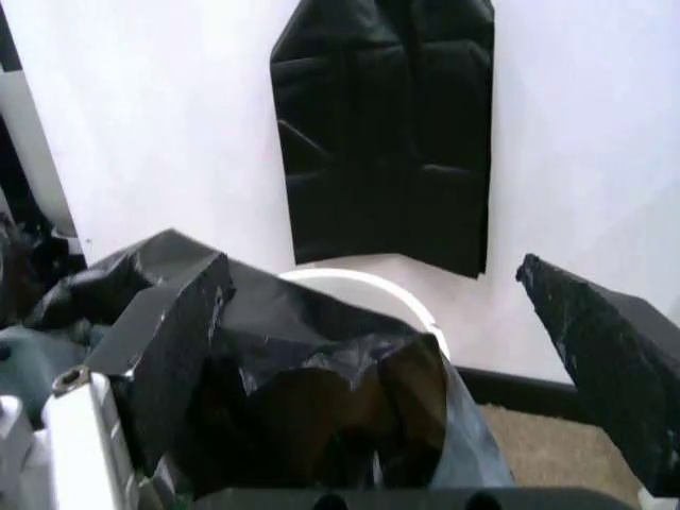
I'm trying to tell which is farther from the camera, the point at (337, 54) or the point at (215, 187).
I think the point at (215, 187).

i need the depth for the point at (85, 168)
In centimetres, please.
That's 74.9 cm.

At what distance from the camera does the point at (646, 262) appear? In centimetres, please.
Approximately 45.2 cm.

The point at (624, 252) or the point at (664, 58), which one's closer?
That would be the point at (664, 58).

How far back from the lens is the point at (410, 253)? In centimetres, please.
Approximately 53.3 cm.

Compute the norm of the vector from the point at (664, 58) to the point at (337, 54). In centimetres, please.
They're about 38.2 cm apart.

